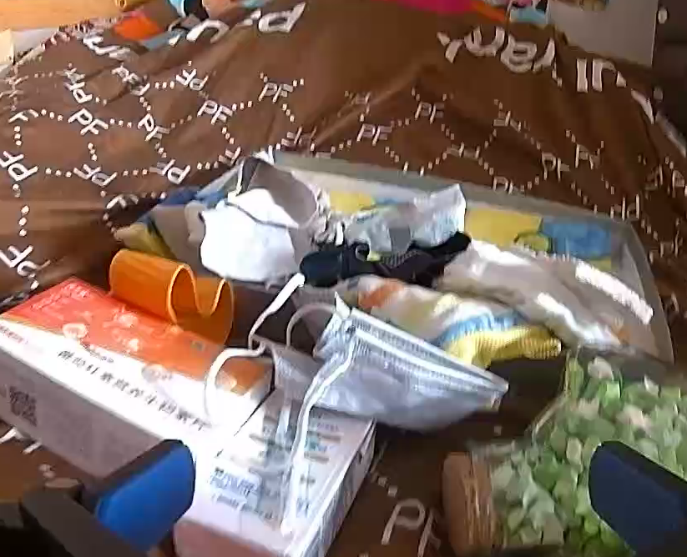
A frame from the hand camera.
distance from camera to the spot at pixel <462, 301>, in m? 0.314 m
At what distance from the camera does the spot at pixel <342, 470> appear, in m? 0.257 m
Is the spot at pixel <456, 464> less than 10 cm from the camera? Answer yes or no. no
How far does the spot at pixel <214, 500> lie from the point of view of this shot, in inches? 9.0 in
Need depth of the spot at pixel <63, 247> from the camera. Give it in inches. 16.7 in
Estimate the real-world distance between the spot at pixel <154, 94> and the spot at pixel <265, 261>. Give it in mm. 372 mm
